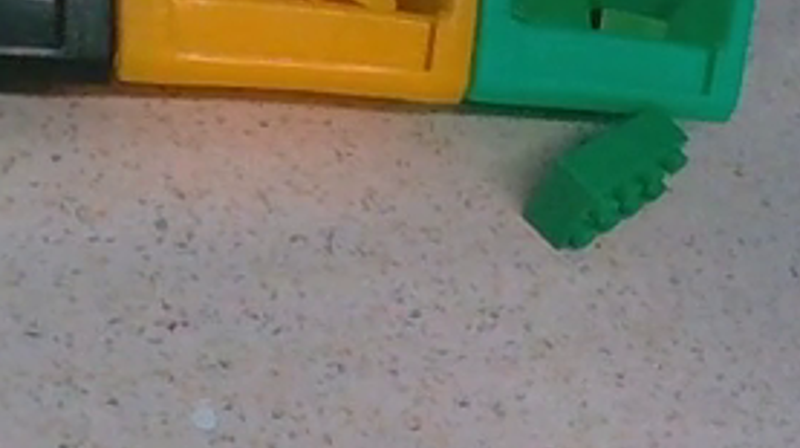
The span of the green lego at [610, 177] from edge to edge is 31 millimeters.
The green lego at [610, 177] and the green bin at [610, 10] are 95 millimeters apart.
